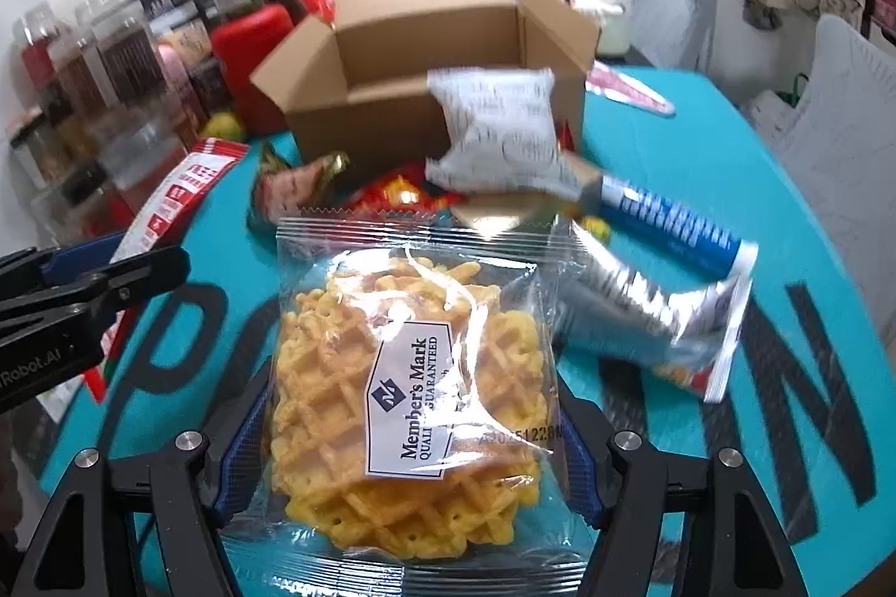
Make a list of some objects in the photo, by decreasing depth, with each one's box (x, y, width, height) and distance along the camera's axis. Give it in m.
1. glass spice jar: [60, 161, 74, 78], 0.285 m
2. glass spice jar: [101, 117, 86, 97], 0.275 m
3. red snack packet: [557, 120, 19, 33], 0.259 m
4. red snack packet: [345, 163, 120, 51], 0.258 m
5. brown candy wrapper: [248, 142, 101, 87], 0.257 m
6. glass spice jar: [93, 1, 73, 105], 0.256 m
7. blue tube package: [601, 176, 156, 102], 0.199 m
8. white plastic packet: [426, 68, 156, 133], 0.195 m
9. silver snack wrapper: [550, 216, 204, 187], 0.161 m

